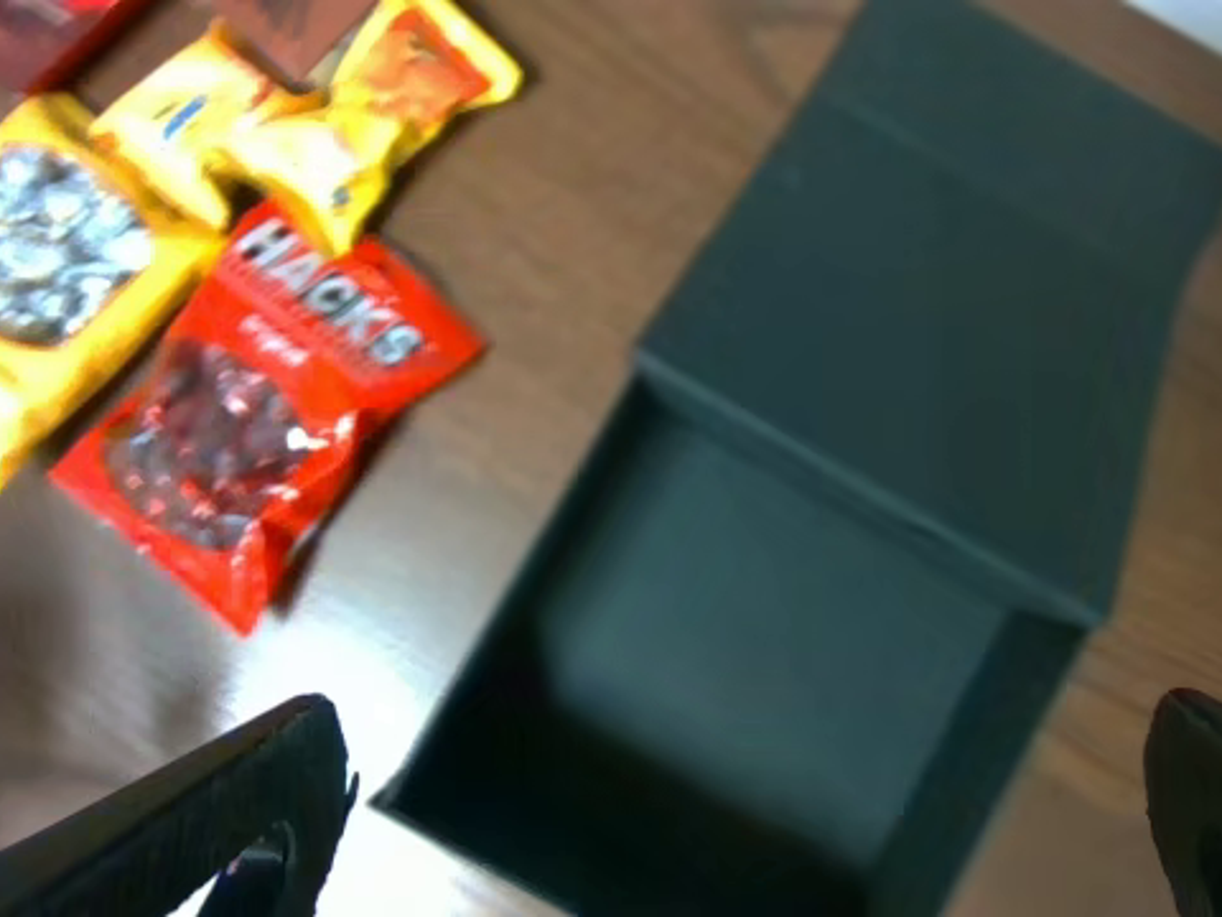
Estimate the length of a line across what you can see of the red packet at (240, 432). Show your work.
Physical size ~ 16.2 cm
Edge pixels: (144, 551), (390, 249)
Size in the image = sqrt((390 - 144)**2 + (551 - 249)**2) = 390 px
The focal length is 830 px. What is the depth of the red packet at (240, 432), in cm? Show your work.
Distance = focal length * physical size / size in the image = 830 * 16.2 / 390 = 34.5 cm
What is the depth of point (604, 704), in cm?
36.7
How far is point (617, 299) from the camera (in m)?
0.377
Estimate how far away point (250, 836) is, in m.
0.081
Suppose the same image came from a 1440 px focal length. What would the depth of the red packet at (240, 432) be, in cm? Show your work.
Distance = focal length * physical size / size in the image = 1440 * 16.2 / 390 = 59.8 cm
